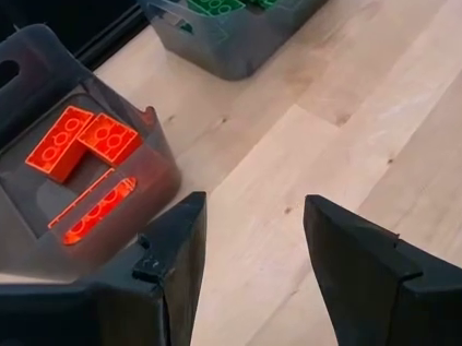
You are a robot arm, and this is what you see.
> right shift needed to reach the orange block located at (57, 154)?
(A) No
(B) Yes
(A)
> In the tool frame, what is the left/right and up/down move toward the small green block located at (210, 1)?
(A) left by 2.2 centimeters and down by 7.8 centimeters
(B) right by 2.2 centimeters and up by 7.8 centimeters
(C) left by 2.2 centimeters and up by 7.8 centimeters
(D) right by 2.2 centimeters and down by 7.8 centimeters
(C)
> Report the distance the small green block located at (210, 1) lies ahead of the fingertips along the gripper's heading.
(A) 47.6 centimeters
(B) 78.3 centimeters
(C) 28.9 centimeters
(C)
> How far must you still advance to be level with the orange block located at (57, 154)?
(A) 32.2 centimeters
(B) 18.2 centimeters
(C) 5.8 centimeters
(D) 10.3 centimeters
(B)
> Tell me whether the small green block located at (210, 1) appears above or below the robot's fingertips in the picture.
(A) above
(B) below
(A)
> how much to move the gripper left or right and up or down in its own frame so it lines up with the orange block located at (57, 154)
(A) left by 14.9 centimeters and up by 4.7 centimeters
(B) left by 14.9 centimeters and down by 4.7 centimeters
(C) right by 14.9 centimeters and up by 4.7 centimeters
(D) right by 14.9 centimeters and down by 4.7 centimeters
(B)
